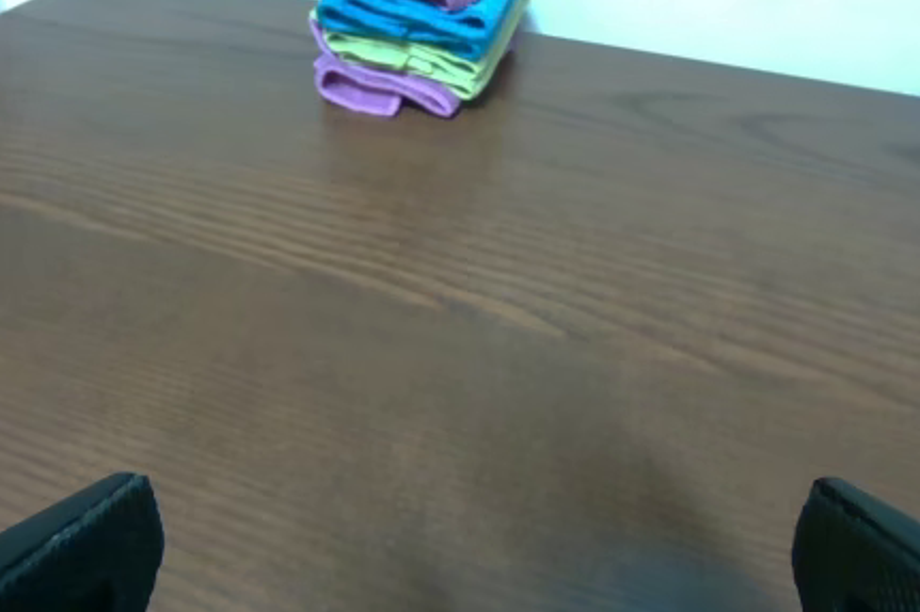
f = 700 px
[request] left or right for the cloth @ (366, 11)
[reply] left
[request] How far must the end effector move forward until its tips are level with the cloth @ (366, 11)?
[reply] 0.406 metres more.
